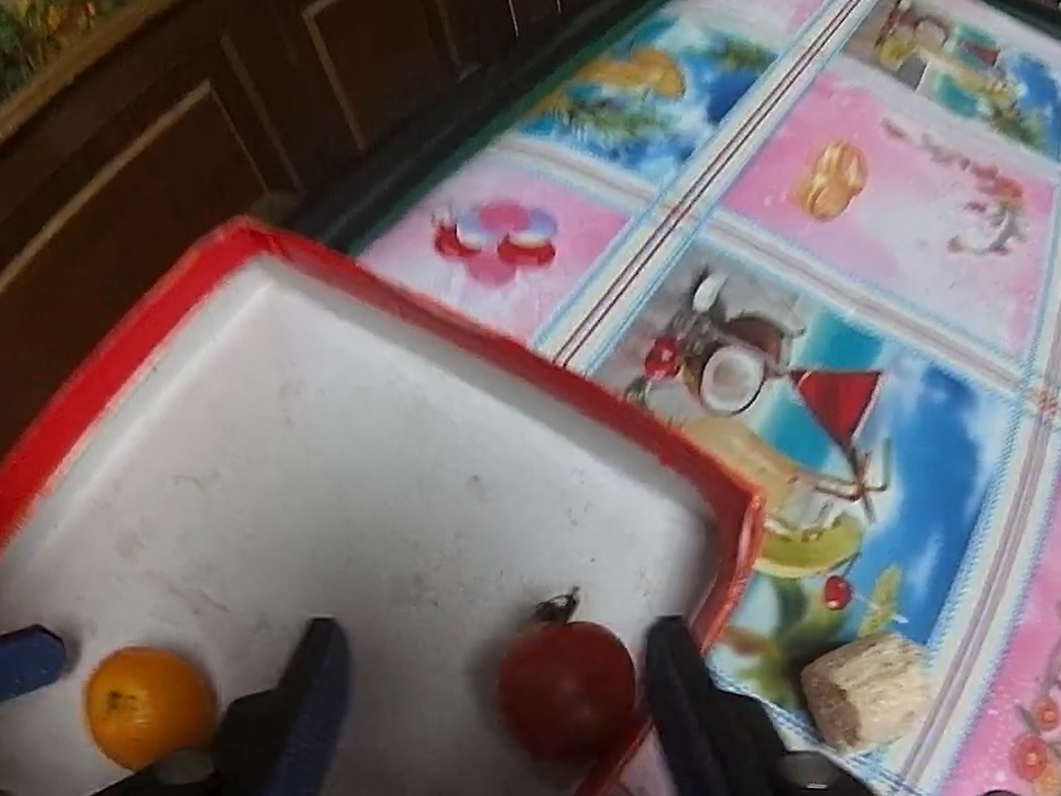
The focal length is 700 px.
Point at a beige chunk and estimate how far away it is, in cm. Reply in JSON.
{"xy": [870, 688], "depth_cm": 13.1}
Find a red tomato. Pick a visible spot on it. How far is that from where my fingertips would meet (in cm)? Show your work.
Where the fingertips would meet: pixel (497, 653), depth ≈ 12.9 cm
Red tomato: pixel (566, 673), depth ≈ 14.2 cm
Ahead = object depth − fingertip depth = 14.2 − 12.9 = 1.3 cm
Right of the fingertips ≈ 1.5 cm
Down from the fingertips ≈ 0.8 cm
Straight-line distance = √(ahead² + right² + down²) = √(1.3² + 1.5² + 0.8²) = 2.1 cm
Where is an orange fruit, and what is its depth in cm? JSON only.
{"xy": [148, 704], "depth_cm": 15.0}
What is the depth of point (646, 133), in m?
0.255
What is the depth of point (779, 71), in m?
0.266
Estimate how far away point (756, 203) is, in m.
0.231
